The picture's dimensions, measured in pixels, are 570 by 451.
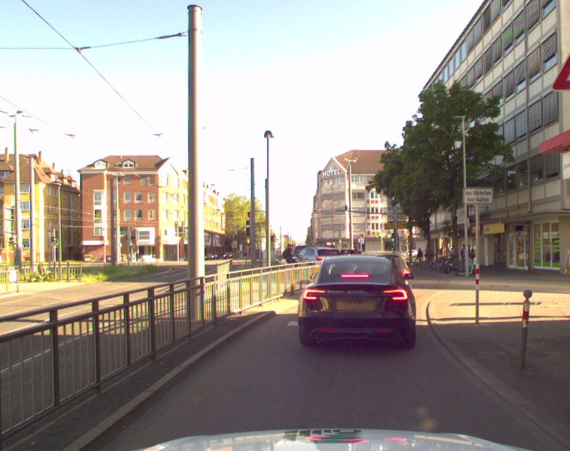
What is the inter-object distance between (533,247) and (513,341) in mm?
23754

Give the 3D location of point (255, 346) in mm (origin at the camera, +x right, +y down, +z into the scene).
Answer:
(-435, 1918, 7617)

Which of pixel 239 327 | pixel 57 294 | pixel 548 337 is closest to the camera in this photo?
pixel 548 337

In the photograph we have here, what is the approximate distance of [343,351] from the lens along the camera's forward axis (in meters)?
6.86

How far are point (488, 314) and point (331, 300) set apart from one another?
5161 mm

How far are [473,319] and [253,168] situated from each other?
18.4 metres

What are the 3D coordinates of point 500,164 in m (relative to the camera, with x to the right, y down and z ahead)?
(15.23, -4.19, 32.79)

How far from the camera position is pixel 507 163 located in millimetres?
31666

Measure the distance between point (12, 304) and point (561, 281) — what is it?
2070 cm

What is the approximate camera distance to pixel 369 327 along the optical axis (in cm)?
673

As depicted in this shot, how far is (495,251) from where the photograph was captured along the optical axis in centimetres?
3495

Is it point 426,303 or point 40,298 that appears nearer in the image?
point 426,303

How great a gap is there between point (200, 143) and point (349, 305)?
203 inches

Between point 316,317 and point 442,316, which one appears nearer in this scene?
point 316,317

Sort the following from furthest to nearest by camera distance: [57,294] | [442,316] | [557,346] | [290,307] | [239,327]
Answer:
[57,294] > [290,307] > [442,316] > [239,327] > [557,346]

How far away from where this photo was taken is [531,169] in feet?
92.6

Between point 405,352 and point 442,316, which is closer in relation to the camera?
point 405,352

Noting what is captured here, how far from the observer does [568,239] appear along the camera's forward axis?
952 inches

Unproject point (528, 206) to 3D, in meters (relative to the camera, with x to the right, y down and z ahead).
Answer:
(15.21, -1.16, 28.78)

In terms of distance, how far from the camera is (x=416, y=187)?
27466mm

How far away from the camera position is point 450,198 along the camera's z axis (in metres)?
27.7

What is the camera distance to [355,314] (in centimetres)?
681

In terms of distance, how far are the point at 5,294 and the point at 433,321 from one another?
1466 cm
